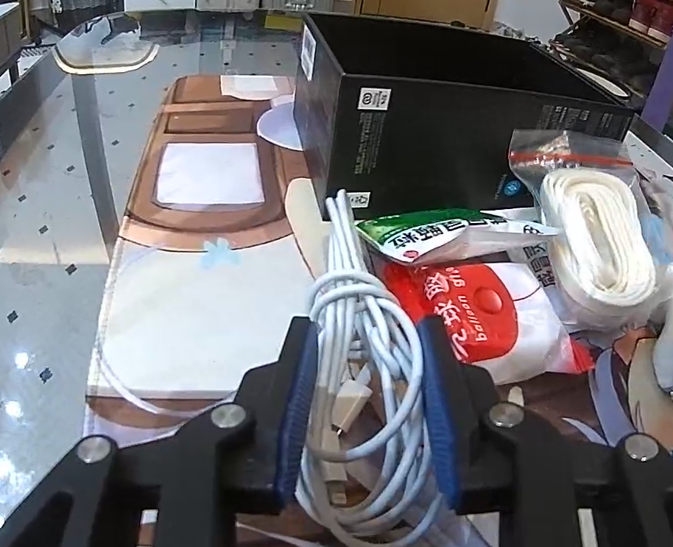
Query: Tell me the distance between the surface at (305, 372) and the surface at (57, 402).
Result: ~9.9 centimetres.
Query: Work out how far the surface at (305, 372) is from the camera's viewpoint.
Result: ~10.1 centimetres.
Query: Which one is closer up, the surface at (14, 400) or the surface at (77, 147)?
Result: The surface at (14, 400).
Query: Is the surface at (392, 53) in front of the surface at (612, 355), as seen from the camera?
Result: No.
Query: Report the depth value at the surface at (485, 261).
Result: ~17.5 centimetres.
